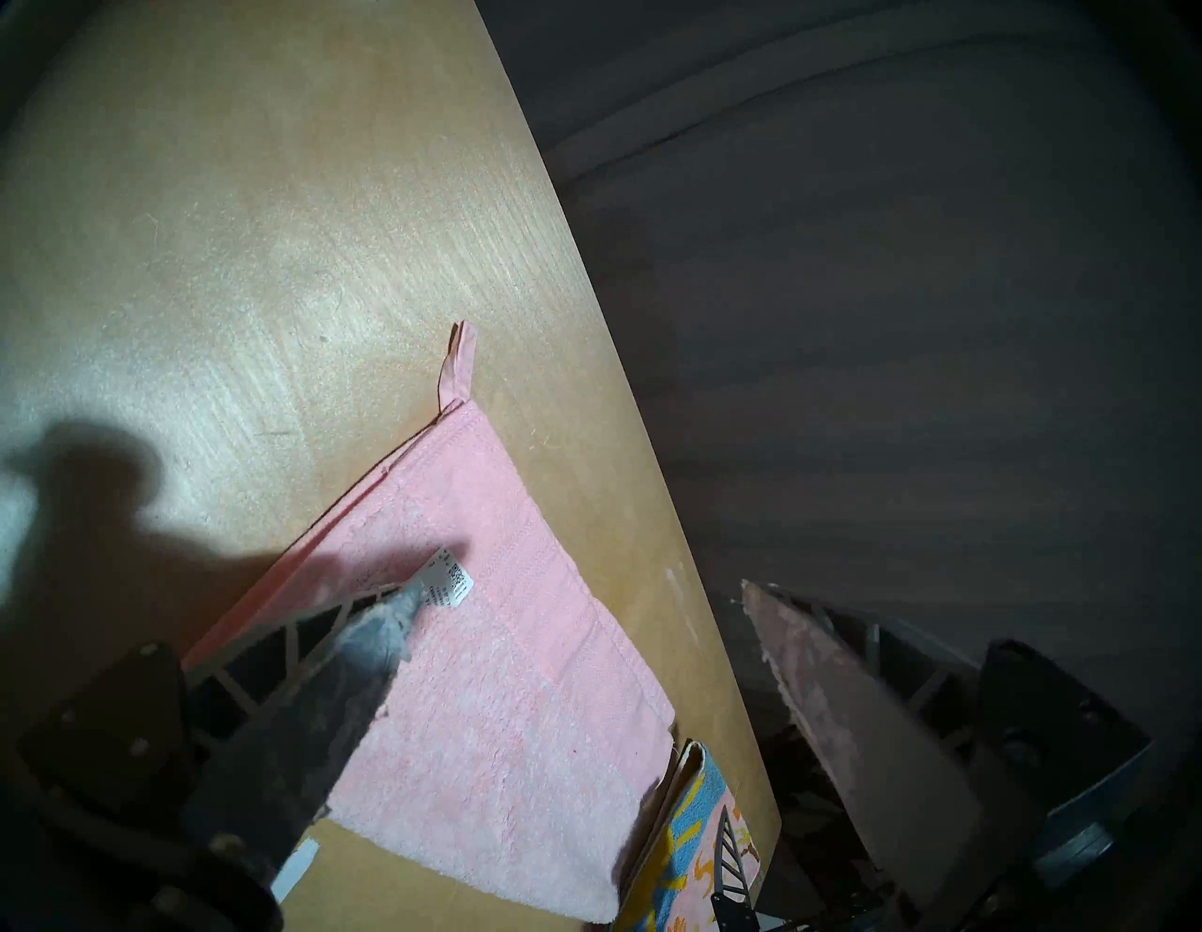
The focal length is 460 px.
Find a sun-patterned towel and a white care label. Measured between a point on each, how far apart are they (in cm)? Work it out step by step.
Sun-patterned towel: at (674, 885), depth ≈ 37.4 cm
White care label: at (444, 580), depth ≈ 21.2 cm
Gap in the image plane ≈ 37.8 cm
Depth gap = 37.4 - 21.2 = 16.2 cm
Straight-line distance = √(gap in the image plane² + depth gap²) = √(37.8² + 16.2²) = 41.1 cm
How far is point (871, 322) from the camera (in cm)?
72.8
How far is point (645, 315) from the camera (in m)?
0.927
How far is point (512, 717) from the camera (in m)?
0.239
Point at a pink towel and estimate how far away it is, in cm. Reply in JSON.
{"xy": [515, 749], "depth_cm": 23.9}
